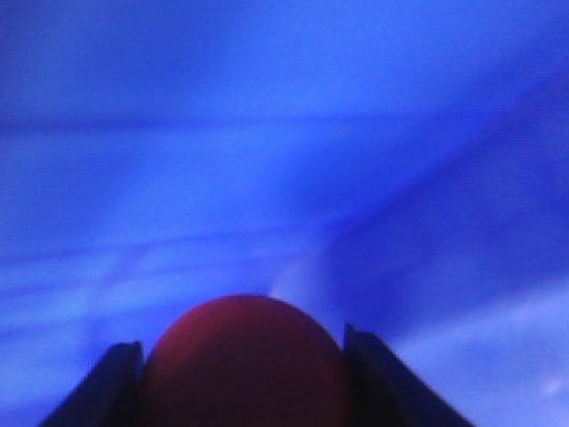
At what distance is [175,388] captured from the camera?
0.335 ft

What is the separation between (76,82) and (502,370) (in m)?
0.131

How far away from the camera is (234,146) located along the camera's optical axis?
135 millimetres

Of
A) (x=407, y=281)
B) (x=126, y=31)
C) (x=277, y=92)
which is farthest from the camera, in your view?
(x=407, y=281)

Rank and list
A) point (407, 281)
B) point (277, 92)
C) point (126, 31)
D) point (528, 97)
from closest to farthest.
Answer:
point (126, 31) → point (277, 92) → point (528, 97) → point (407, 281)

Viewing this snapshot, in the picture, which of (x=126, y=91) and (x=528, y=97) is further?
(x=528, y=97)

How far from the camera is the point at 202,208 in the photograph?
0.526 feet

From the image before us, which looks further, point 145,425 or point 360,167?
point 360,167

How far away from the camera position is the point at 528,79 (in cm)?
14.9

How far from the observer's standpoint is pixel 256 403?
0.102 meters

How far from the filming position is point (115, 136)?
4.58 inches

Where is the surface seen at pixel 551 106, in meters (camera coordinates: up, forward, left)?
(0.025, 0.155, -0.062)

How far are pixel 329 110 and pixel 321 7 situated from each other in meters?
0.035

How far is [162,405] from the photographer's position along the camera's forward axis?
0.101 meters

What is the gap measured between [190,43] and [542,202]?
0.329 ft

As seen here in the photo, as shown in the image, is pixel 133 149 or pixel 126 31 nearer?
pixel 126 31

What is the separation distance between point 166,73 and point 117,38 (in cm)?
1.3

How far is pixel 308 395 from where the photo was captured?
0.103 m

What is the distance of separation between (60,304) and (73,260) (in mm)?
34

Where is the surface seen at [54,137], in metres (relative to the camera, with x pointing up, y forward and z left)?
(0.013, 0.110, 0.041)

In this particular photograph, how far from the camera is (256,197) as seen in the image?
0.164m

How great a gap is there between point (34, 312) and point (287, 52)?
0.127m

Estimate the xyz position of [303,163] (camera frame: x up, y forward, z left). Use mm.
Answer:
(12, 154, -4)
